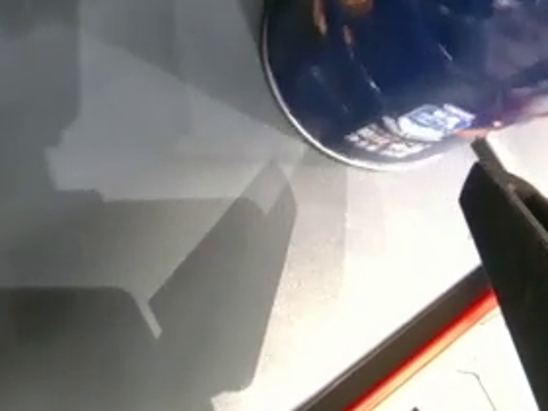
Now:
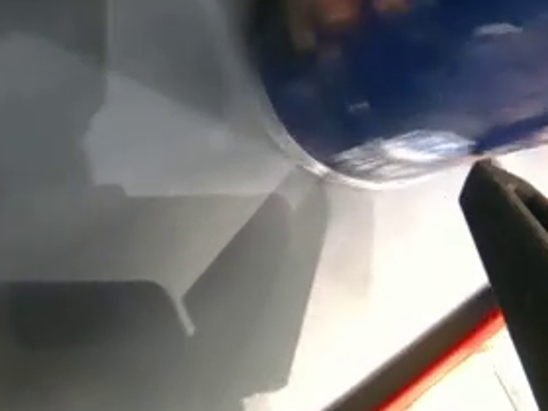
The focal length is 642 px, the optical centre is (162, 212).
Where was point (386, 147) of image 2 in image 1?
[393, 126]
